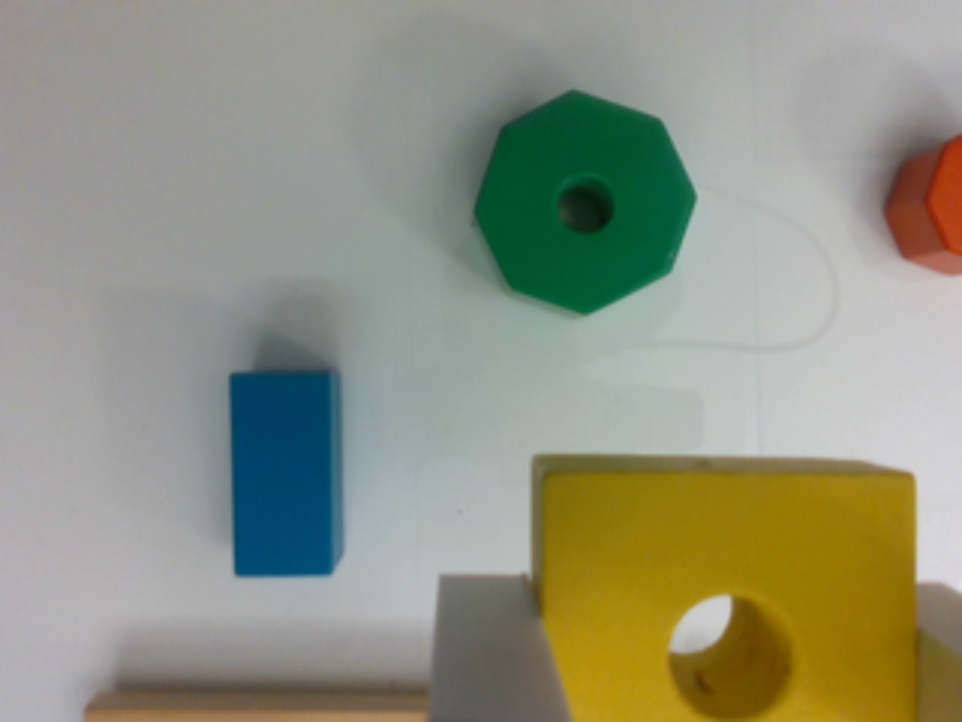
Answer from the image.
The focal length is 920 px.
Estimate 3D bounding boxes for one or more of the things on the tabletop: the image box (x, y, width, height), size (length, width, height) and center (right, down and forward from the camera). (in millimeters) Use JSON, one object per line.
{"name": "green octagonal block", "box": [475, 90, 222, 223], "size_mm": [59, 58, 30], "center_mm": [29, -46, 278]}

